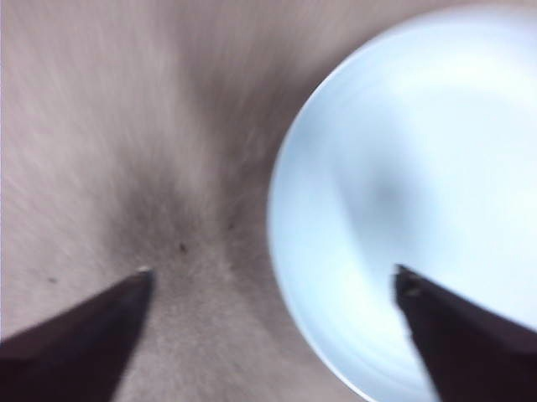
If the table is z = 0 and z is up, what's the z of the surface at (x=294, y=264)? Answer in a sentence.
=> Its height is 1.5 cm.
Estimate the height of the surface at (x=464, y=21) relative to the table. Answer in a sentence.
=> Its height is 2.4 cm.
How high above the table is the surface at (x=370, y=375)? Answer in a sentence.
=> Its height is 1.7 cm.
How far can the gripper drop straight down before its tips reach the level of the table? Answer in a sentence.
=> The tips are 8.4 cm up.
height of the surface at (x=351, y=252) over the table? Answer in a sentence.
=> Its height is 0.0 cm.
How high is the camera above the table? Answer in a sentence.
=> It's 21.0 cm up.
